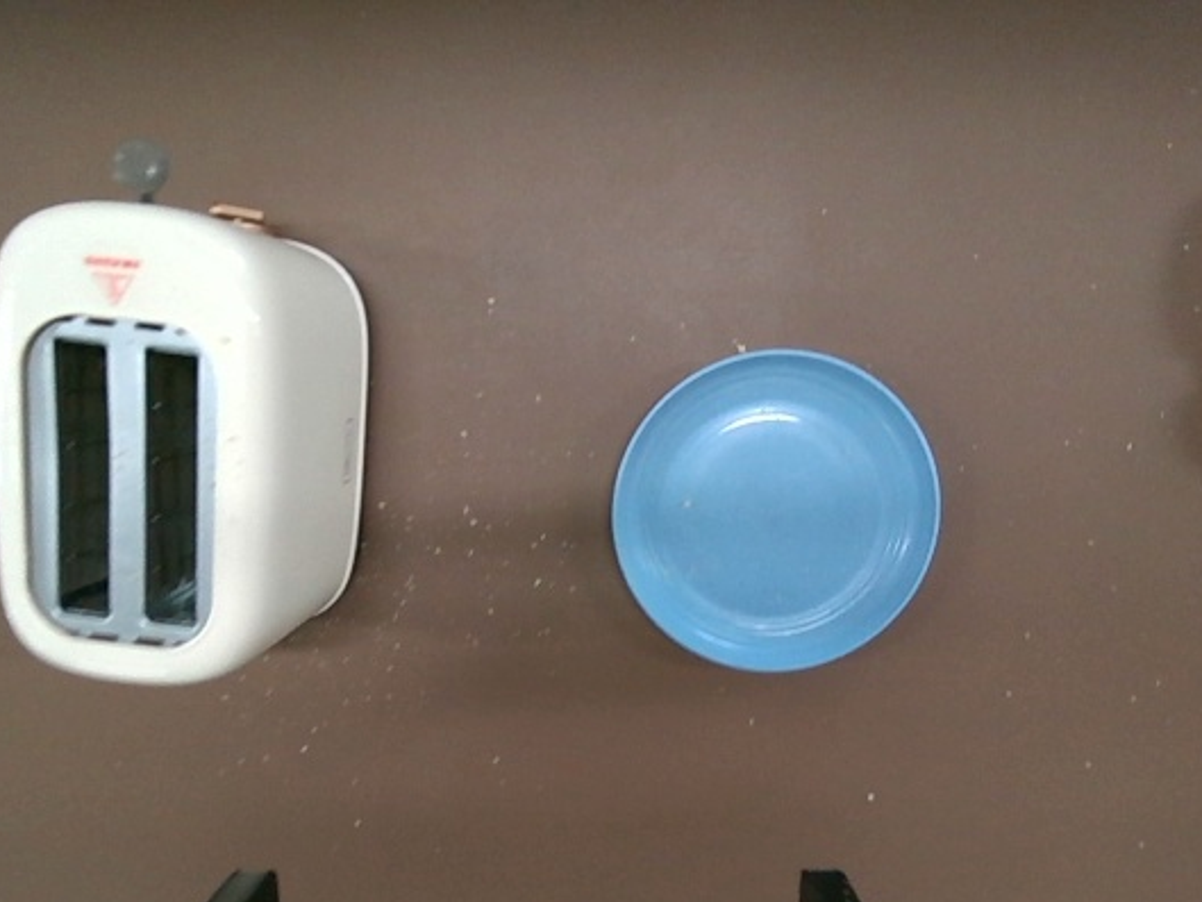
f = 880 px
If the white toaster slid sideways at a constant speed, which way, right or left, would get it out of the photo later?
right

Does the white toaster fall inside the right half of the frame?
no

